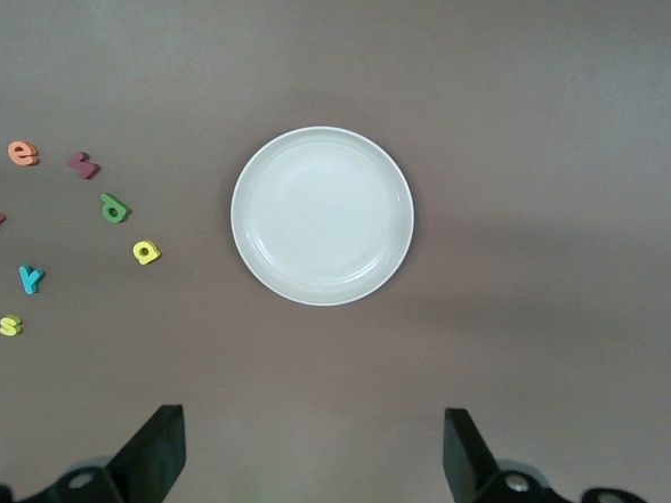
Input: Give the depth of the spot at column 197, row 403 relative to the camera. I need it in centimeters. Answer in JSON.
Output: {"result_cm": 57.9}
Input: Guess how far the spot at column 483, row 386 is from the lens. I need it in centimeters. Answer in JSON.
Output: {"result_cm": 54.9}
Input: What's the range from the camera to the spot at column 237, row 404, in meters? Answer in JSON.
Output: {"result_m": 0.576}
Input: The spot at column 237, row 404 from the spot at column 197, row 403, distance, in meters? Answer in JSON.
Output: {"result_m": 0.053}
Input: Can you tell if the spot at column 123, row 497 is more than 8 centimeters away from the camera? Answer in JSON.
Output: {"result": true}
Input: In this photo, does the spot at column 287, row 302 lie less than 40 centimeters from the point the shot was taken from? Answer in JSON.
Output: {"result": false}
